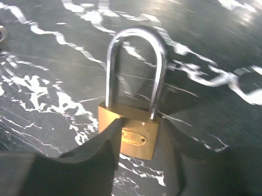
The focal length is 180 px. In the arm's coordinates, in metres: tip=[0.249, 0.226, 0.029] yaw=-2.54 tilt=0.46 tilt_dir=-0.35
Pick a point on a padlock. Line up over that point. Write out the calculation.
Padlock: at (133, 136)
Going straight down, the gripper lands at: (135, 118)
Offset right in the picture ≈ -0.001 m
Offset up in the picture ≈ -0.019 m
Picture right, in the arm's axes = (cos(yaw), sin(yaw)) = (cos(-2.54), sin(-2.54)) = (-0.824, -0.566)
Picture up, in the arm's axes = (-sin(yaw), cos(yaw)) = (0.566, -0.824)
Move = offset right · picture right + offset up · picture up = -0.001 · (-0.824, -0.566) + (-0.019) · (0.566, -0.824) = (-0.010, 0.016) m
Target = tip + move = (0.249, 0.226) + (-0.010, 0.016) = (0.239, 0.242) m
Length of the move = √((-0.010)² + 0.016²) = 0.019 m
Lined up already (within 0.02 m)? 0.019 < 0.02, so yes
